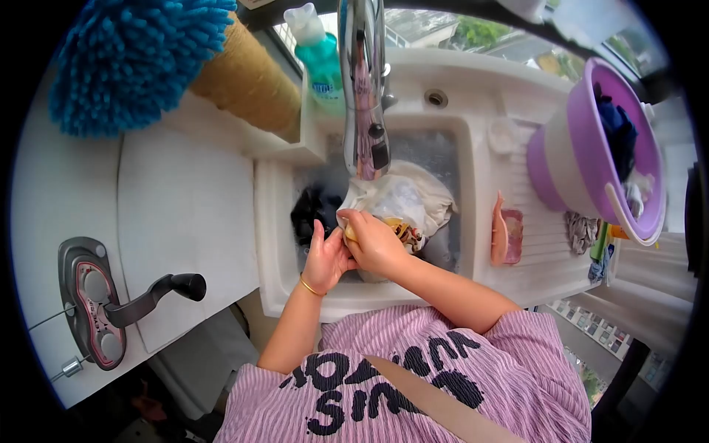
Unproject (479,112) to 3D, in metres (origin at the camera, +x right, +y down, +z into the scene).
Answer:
(0.295, -0.263, 0.446)

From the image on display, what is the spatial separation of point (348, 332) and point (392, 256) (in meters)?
0.174

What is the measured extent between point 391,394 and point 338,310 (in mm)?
329

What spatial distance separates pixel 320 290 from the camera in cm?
40.0

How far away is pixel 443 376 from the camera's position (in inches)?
7.59

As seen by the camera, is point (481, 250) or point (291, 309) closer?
point (291, 309)

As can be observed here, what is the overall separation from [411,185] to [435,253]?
0.563 ft

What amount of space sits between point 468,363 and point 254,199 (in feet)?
1.704

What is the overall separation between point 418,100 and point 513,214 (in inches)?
13.57

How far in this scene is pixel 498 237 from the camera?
42.9 cm

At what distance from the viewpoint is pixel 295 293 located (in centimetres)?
38.7

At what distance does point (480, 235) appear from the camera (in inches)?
17.95

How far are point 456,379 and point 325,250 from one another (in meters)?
0.299

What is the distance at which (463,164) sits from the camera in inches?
19.20

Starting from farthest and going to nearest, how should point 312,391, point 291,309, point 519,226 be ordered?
point 519,226, point 291,309, point 312,391

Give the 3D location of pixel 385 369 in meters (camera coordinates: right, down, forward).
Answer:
(0.033, 0.175, 0.225)

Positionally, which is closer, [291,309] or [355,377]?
[355,377]

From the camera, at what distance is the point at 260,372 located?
30.1cm

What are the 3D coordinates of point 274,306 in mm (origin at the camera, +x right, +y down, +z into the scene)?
(-211, 215, 518)

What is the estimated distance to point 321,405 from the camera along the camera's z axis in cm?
18.1

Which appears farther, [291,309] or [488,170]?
[488,170]

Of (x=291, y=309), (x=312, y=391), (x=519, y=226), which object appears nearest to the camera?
(x=312, y=391)

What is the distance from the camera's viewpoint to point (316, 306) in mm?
398
